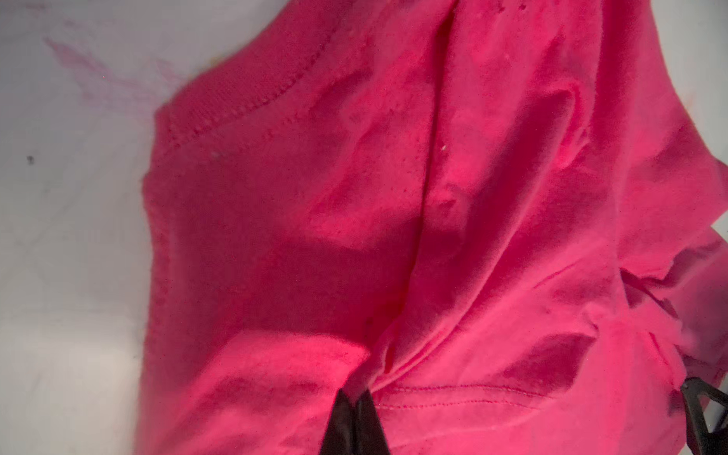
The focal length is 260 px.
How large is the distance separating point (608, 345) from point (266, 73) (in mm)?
279

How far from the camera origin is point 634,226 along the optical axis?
6.75 inches

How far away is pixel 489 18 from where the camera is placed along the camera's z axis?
105mm

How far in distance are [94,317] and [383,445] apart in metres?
0.098

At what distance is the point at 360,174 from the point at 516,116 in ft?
0.249

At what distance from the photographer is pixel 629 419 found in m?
0.235

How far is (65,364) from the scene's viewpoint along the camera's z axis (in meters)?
0.079

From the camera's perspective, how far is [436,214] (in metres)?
0.113

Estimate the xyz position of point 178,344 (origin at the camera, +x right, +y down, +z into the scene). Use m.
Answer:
(-0.065, 0.038, 0.086)

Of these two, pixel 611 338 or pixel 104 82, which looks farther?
pixel 611 338

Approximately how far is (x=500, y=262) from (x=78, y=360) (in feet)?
0.541

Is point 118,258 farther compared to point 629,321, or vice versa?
point 629,321

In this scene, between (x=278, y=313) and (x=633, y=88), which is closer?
(x=278, y=313)

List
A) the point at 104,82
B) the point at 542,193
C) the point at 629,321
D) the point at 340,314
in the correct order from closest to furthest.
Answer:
the point at 104,82 → the point at 340,314 → the point at 542,193 → the point at 629,321

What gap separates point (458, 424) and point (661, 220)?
178 mm

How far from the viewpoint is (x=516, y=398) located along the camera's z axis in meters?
0.135

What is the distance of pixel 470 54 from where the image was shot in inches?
4.17

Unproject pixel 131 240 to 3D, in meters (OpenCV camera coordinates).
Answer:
(-0.075, 0.004, 0.080)

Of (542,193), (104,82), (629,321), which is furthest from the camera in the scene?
(629,321)

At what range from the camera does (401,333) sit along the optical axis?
0.341ft

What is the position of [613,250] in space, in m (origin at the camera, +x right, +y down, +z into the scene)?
(0.133, 0.012, 0.146)

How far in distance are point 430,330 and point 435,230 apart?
1.52 inches

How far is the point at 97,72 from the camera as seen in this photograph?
0.235 ft
